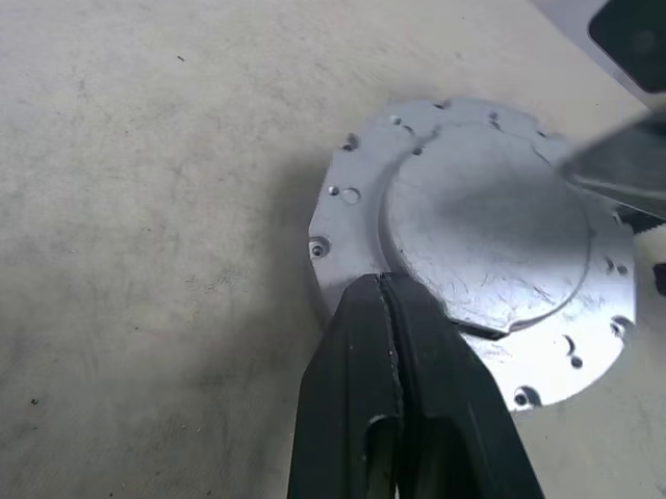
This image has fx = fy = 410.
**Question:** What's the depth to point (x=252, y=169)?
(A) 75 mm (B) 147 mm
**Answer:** (B)

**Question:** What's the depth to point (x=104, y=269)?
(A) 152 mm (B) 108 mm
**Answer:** (B)

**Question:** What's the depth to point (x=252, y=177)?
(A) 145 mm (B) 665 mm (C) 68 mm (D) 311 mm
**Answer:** (A)

